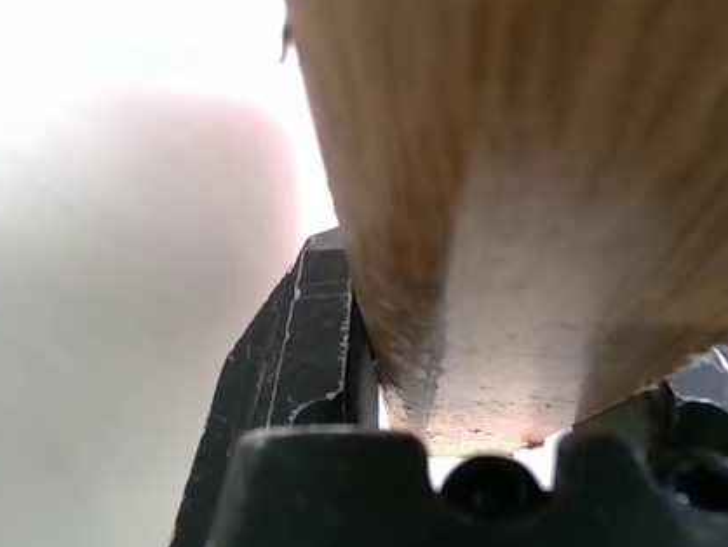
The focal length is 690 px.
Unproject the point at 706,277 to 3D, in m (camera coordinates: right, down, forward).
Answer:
(0.033, 0.000, 0.064)

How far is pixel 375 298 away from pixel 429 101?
2.3cm

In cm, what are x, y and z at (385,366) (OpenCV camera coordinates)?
(0.3, 1.1, 8.0)

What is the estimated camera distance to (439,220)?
0.206ft

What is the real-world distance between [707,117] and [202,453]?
0.05 meters

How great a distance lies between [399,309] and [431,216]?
0.035ft

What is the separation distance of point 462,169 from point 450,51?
1.1 centimetres

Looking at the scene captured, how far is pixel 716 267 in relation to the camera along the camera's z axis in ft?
0.20

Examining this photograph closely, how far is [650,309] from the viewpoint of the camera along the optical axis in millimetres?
70

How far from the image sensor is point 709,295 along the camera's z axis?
0.07 m

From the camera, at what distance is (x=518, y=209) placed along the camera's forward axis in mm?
59

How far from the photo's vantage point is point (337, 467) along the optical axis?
62 millimetres

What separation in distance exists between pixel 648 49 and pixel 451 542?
1.58 inches

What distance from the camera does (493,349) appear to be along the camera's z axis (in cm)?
6.9

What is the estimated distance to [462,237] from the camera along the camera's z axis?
0.211 ft

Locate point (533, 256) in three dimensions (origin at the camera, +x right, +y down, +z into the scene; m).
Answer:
(0.016, -0.002, 0.065)

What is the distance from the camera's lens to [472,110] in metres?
0.05
